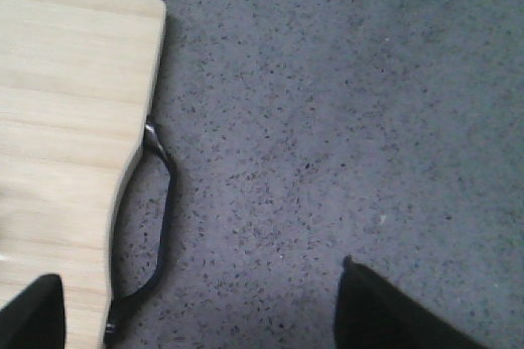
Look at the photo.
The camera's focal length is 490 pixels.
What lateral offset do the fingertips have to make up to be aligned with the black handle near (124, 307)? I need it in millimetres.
35 millimetres left
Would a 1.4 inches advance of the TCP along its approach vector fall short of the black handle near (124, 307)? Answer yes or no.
yes
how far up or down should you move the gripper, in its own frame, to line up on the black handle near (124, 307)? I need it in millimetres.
61 millimetres down
